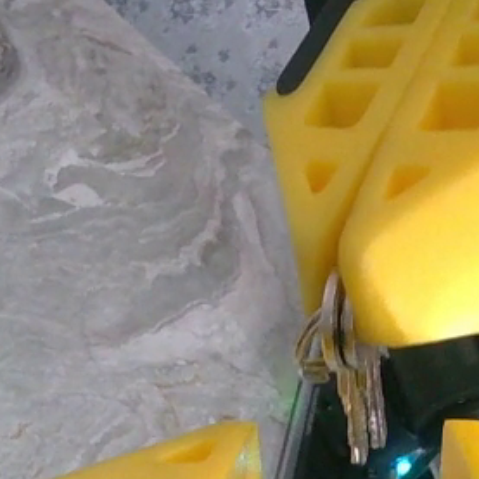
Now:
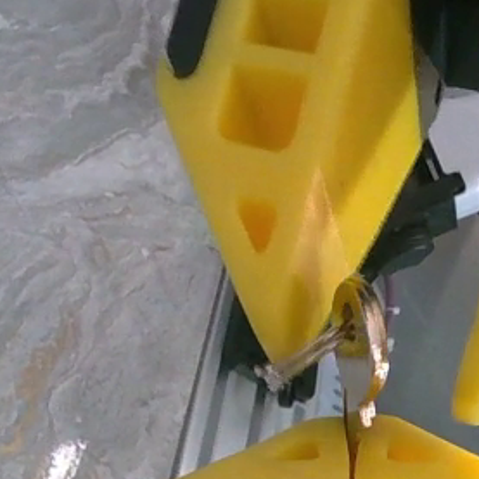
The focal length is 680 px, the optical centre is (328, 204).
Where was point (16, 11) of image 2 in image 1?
[109, 190]
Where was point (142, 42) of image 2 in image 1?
[216, 218]
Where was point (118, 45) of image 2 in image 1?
[191, 226]
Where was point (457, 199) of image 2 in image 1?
out of view
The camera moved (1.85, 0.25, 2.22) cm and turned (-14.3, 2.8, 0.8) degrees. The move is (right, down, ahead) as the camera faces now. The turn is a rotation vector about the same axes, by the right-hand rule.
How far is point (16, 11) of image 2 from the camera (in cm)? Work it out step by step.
Match in image 1: (109, 190)
Lens distortion: small
Corrected for the turn = (109, 190) rotated by (14.3, -2.8, -0.8) degrees = (61, 17)
Parallax in x = 61 - 16 = 45 px
Pixels from centre = 61 - 328 = -267 px
Depth = (focal length * move right - pixels from centre * move ahead) / parallax = (680 * 1.85 - (-267) * 2.22) / 45 = (1258 - (-592.74)) / 45 = 1850.74 / 45 = 41.1 cm
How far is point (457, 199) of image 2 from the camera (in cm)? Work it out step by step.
Match in image 1: out of view, so can't triangulate
Estimated depth ≈ 38.2 cm
